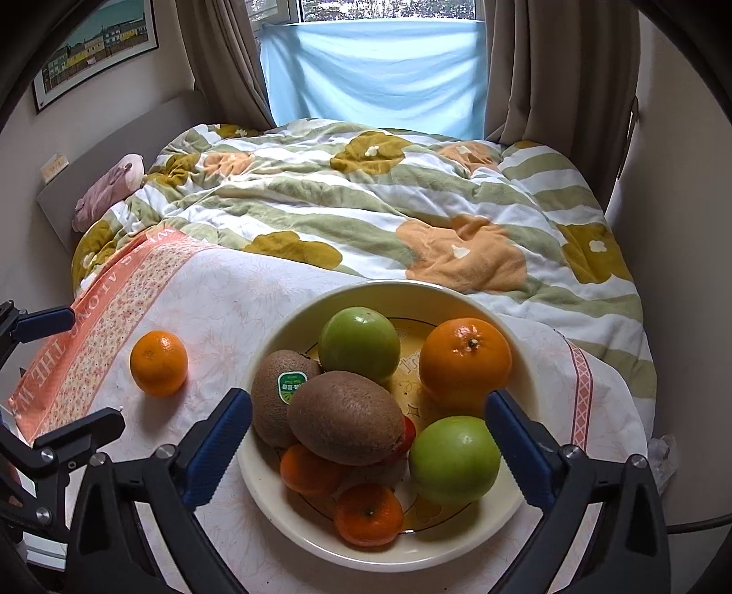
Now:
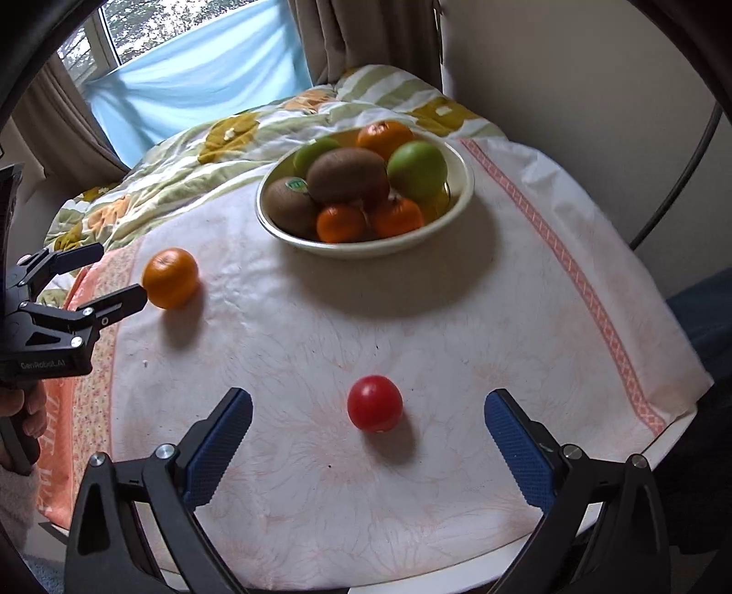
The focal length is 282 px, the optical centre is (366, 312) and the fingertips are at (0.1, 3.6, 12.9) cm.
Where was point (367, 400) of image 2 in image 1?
out of view
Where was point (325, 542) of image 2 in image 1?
out of view
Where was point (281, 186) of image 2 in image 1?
[275, 373]
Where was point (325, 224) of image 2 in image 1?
[289, 469]
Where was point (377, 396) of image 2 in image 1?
out of view
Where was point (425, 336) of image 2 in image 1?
out of view
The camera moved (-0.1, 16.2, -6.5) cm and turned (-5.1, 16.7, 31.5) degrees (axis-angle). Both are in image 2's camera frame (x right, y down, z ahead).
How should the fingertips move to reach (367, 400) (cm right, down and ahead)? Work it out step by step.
In image 1: out of view, so can't triangulate
Depth by eye ≈ 14.3 cm
Right of the camera = (x - centre x) · depth / focal length = (367 - 366) · 14.3 / 282 = 0.1 cm
Down from the camera = (y - centre y) · depth / focal length = (400 - 312) · 14.3 / 282 = 4.5 cm
From the fingertips = (right, down, depth) - fingertips = (0.1, 4.5, 14.3) - (0.1, 3.6, 12.9) = (0.0, 0.9, 1.4) cm
Would the fingertips close on that exact spot? maybe
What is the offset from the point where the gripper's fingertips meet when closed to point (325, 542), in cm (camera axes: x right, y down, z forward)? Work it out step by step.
In image 1: out of view, so can't triangulate
Depth by eye ≈ 12.4 cm
Right of the camera ≈ -2.4 cm
Down from the camera ≈ 13.7 cm
From the fingertips = (right, down, depth) - fingertips = (-2.4, 13.7, 12.4) - (0.1, 3.6, 12.9) = (-2.5, 10.1, -0.5) cm
Would the fingertips close on that exact spot? no
